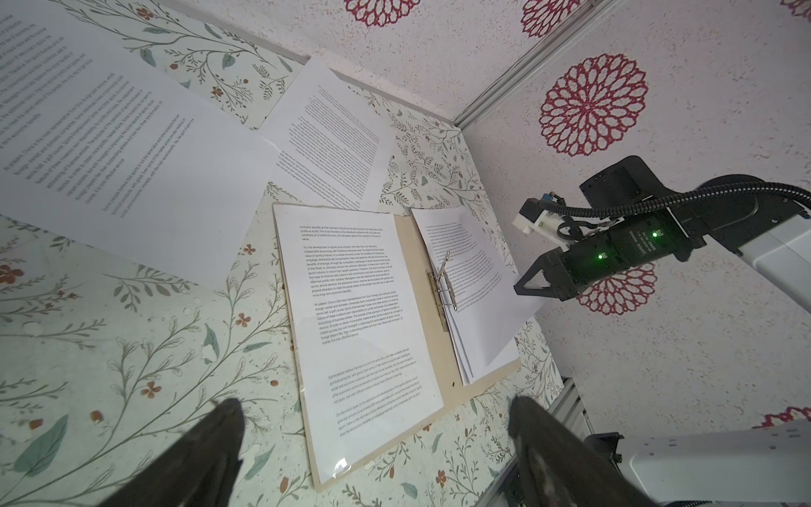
Is the tan folder on the left or right of the gripper as seen in the photo? Return JSON. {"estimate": "right"}
Robot, how far forward along the gripper's axis is the tan folder from your fingertips (centimetres)? Return JSON. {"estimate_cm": 24.4}
fingertips to the sheet at pixel (370, 389) under 20 centimeters? Return JSON. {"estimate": false}
